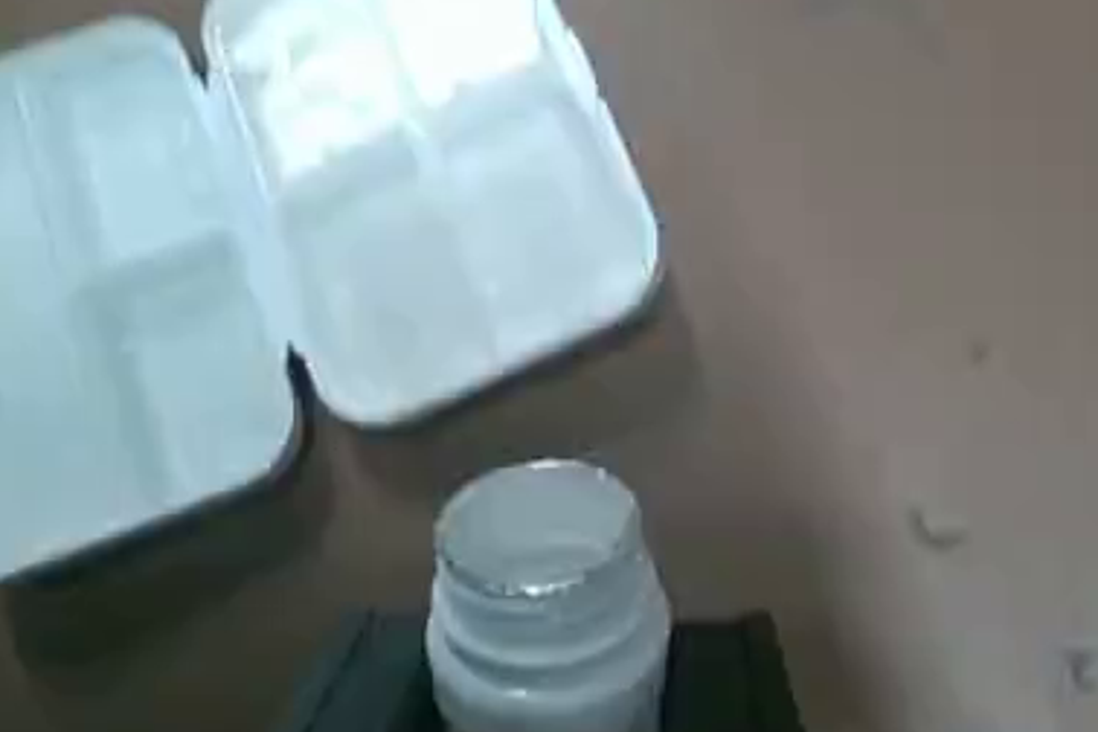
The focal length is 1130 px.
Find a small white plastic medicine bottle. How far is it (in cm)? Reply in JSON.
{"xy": [538, 611], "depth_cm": 12.1}
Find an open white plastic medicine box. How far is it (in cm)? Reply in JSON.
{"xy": [245, 294], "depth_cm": 23.0}
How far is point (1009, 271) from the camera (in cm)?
22.8
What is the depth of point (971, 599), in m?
0.21
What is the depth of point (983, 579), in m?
0.21
